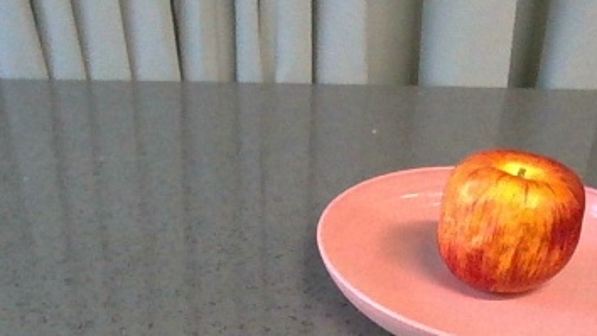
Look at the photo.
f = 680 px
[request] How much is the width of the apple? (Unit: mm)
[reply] About 67 mm.
